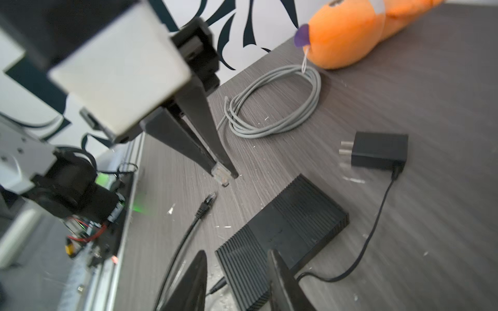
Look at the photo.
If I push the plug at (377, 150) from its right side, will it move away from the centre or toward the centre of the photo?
toward the centre
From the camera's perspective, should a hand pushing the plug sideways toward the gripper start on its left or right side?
right
